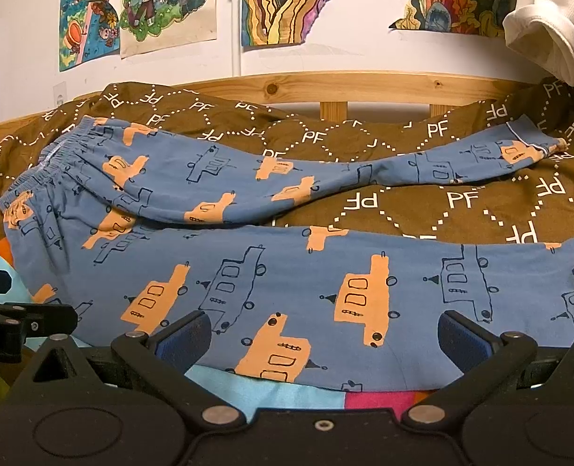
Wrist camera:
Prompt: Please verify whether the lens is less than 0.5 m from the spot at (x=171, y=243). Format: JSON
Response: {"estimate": true}

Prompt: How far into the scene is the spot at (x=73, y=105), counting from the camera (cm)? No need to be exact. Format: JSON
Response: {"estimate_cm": 46}

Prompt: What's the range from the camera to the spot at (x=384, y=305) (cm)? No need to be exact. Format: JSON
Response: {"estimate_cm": 24}

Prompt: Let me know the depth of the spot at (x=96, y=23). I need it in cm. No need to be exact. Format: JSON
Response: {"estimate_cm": 66}

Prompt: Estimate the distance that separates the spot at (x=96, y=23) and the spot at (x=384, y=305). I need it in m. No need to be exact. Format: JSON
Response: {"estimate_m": 0.89}

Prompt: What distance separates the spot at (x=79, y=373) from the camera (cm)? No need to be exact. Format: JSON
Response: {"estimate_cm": 6}

